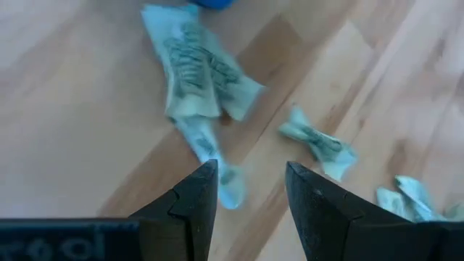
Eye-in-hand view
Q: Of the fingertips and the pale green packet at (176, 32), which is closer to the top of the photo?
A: The pale green packet at (176, 32).
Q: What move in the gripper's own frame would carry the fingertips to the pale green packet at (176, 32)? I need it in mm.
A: Left 38 mm, up 62 mm, forward 29 mm.
